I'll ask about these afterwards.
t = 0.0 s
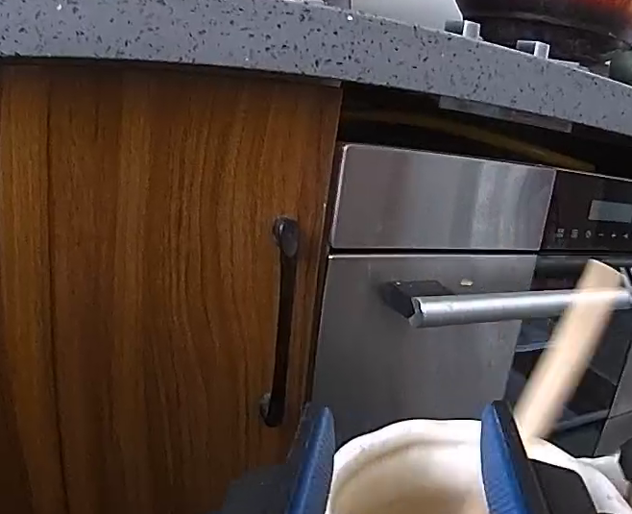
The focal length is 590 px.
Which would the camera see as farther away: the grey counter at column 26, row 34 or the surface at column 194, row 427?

the surface at column 194, row 427

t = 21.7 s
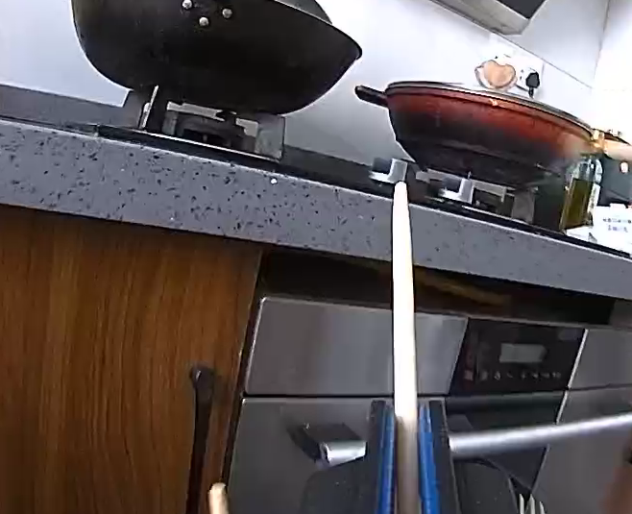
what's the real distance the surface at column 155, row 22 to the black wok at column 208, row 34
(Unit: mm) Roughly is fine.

55 mm

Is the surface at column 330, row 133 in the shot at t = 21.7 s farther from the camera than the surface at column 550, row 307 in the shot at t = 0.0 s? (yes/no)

yes

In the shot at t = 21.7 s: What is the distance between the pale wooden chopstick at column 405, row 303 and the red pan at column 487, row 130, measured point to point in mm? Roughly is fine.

662 mm

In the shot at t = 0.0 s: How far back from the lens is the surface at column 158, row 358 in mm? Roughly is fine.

382 mm

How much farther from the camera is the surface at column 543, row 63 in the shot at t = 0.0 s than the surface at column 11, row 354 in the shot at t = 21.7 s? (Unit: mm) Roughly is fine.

64 mm

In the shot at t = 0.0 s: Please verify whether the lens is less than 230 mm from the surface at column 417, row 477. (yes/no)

yes

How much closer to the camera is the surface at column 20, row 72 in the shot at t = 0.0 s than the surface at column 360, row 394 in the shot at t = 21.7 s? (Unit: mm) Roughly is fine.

175 mm

